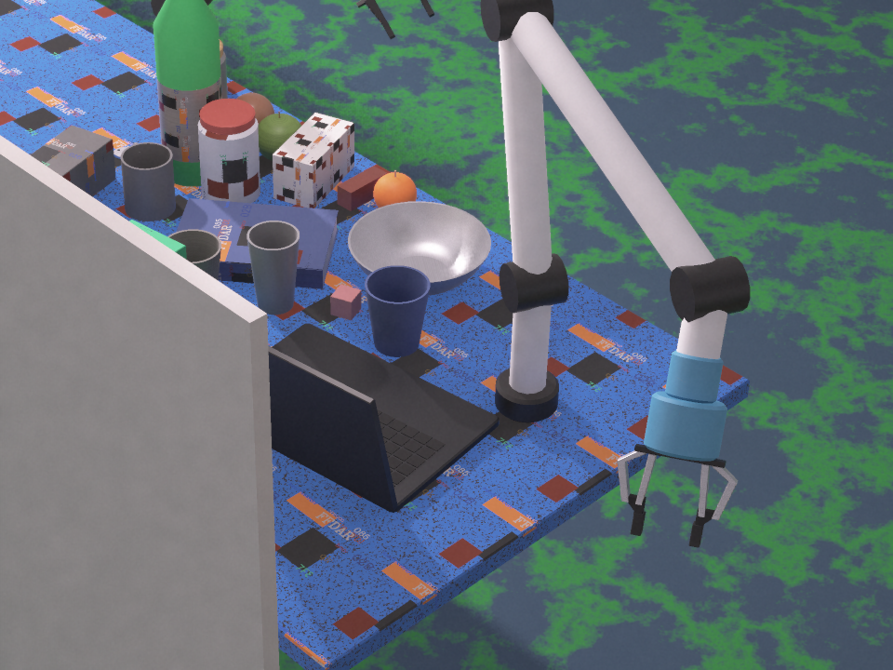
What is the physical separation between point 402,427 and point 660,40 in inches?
98.60

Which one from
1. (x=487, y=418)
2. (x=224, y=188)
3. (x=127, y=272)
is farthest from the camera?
(x=224, y=188)

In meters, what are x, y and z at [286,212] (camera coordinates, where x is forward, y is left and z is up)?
(2.766, 0.217, 0.166)

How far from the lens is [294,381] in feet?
7.432

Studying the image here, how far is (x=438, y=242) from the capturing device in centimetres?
274.7

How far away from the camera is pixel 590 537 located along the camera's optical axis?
11.129 ft

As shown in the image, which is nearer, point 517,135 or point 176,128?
point 517,135

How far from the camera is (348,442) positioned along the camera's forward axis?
228.3 cm

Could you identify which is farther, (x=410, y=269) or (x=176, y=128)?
(x=176, y=128)

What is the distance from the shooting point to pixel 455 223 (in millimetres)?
2741

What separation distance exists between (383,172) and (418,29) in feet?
6.462

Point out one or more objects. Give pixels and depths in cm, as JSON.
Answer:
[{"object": "laptop", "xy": [350, 422], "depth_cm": 224.6}]

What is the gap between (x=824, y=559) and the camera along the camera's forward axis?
336.4 cm

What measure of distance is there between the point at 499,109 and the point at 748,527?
4.574 ft

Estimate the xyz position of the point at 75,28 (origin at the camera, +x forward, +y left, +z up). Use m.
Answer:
(3.221, 0.584, 0.483)

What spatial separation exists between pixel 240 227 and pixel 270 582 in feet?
2.791

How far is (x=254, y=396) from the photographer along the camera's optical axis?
183.4cm

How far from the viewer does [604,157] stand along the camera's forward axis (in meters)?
2.181
